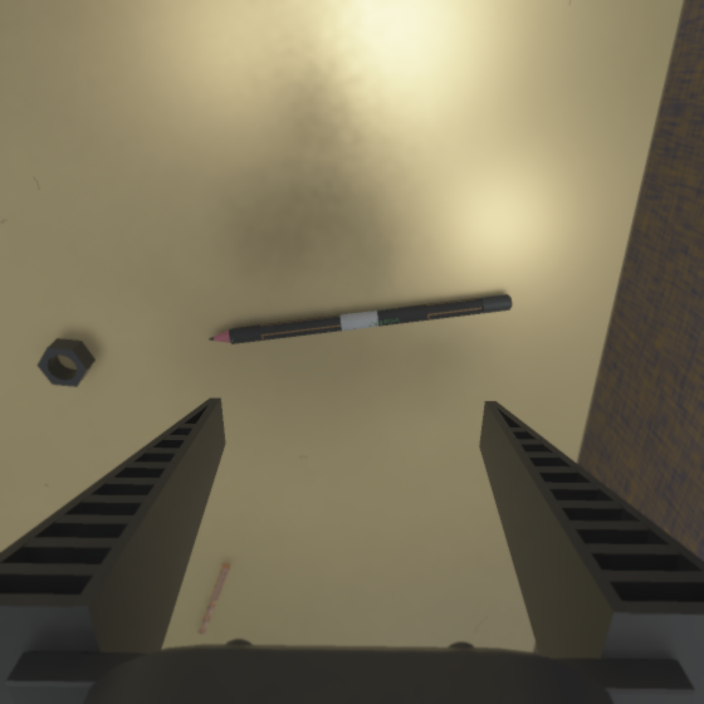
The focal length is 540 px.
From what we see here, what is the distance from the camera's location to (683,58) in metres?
0.412

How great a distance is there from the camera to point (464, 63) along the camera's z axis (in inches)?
7.97

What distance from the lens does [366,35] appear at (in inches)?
7.78

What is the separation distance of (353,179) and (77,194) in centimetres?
11.3

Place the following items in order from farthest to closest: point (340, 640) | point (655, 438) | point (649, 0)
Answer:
point (655, 438)
point (340, 640)
point (649, 0)

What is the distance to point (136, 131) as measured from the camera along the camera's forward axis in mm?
211

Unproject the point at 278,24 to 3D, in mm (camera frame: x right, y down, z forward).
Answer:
(-27, -118, 196)

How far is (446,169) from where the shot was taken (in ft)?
0.721

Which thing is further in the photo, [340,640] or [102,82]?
[340,640]

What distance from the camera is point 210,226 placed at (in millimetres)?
228

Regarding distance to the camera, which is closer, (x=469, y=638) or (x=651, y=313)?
(x=469, y=638)

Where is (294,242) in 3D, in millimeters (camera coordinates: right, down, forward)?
(-25, -47, 232)

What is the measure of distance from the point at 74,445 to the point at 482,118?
0.812 ft

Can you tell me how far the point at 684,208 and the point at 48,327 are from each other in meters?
0.437

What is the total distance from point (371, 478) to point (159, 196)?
6.86 inches

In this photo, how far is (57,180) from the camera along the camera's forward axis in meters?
0.219

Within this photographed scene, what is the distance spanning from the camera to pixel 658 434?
0.452m
